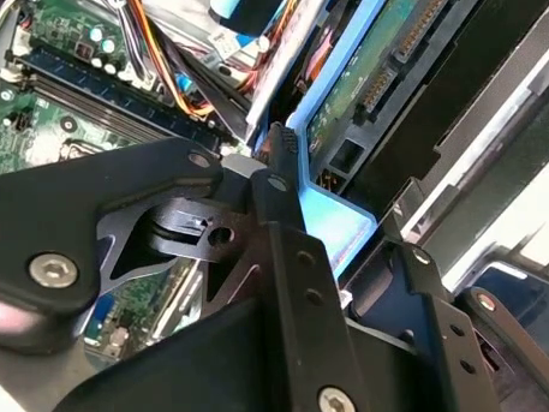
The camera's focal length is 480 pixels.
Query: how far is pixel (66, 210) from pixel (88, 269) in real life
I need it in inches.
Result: 0.5 in
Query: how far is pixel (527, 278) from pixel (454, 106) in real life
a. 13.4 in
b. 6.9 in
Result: a.
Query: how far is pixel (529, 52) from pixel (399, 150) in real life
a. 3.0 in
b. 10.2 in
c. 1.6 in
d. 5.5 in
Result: a.
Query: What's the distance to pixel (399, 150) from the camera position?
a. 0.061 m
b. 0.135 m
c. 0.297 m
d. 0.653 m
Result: b.
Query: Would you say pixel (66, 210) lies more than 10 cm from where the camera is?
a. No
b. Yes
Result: a.
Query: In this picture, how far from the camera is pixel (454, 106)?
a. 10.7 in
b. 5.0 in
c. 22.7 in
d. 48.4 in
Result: b.
